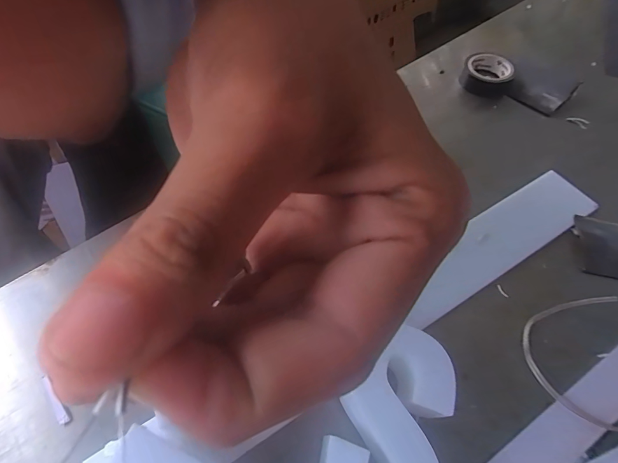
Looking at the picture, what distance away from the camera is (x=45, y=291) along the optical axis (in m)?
0.279

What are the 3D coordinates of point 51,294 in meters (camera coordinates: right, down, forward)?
(-0.210, 0.051, 0.280)

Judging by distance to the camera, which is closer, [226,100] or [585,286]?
[226,100]

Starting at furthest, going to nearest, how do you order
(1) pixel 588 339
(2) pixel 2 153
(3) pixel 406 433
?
(2) pixel 2 153 → (1) pixel 588 339 → (3) pixel 406 433

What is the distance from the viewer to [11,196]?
0.364 meters

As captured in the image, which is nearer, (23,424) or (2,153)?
(23,424)

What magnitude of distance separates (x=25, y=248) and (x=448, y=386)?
45.0cm

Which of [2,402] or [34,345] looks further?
[34,345]

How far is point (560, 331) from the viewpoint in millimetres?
302

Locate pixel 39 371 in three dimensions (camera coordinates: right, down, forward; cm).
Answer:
(-20.3, 10.5, 25.7)

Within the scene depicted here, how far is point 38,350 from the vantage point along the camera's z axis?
0.263 metres

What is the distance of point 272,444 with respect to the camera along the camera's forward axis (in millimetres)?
224

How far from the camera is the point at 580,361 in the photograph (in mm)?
289

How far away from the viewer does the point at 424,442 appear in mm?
209

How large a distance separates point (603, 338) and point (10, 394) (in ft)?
1.418

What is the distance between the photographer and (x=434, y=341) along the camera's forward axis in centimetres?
24.0

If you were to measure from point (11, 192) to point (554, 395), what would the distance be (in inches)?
20.25

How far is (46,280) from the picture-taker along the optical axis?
282 millimetres

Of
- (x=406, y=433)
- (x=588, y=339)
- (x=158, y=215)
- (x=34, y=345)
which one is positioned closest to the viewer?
(x=158, y=215)

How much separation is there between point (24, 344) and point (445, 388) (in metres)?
0.299

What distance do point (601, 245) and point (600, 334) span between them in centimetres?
8.1

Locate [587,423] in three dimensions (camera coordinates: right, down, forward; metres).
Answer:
(0.181, 0.126, 0.262)

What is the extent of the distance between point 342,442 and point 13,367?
0.241m
